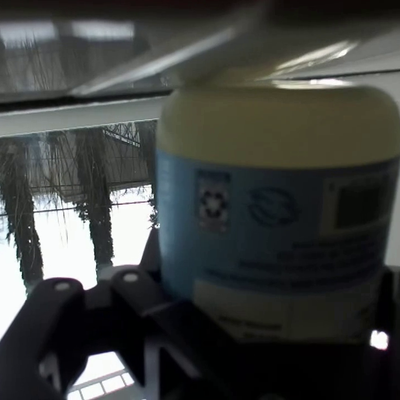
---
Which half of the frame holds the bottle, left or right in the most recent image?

right

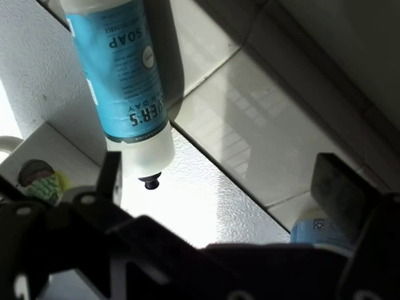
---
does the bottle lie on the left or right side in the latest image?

left

